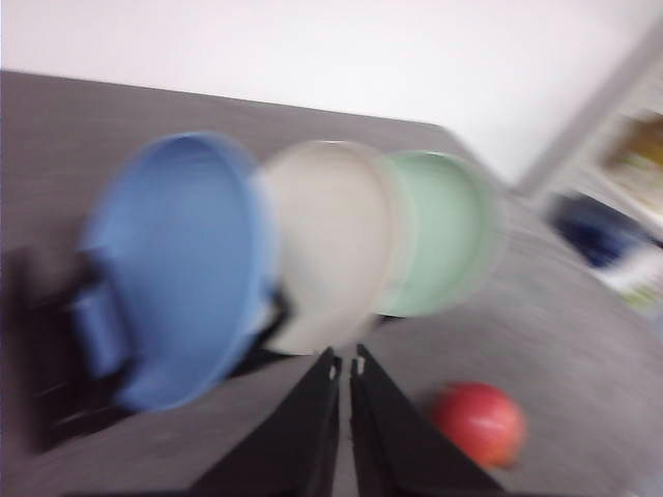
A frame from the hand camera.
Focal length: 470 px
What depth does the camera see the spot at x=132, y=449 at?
35.1 centimeters or so.
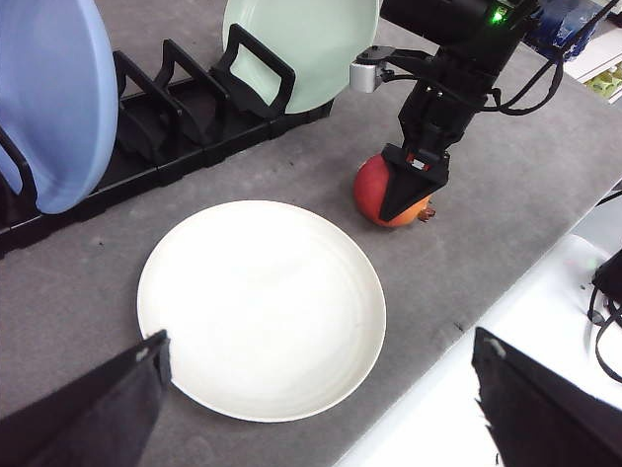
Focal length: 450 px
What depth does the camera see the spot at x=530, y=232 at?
53.5 centimeters or so.
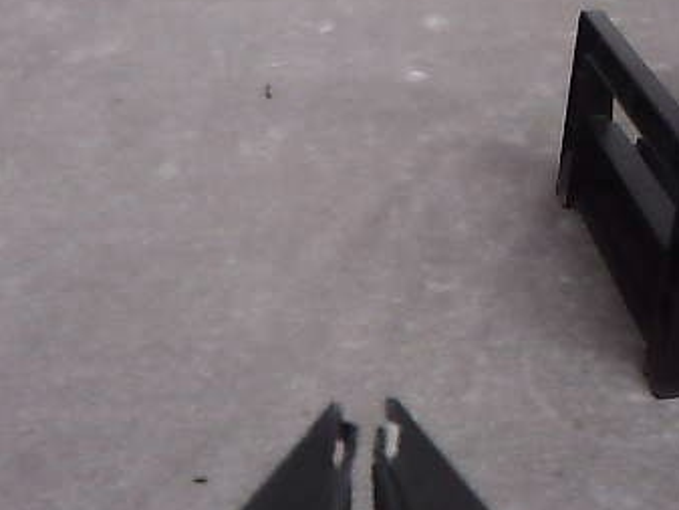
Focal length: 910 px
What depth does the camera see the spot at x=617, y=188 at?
31.7 centimeters or so.
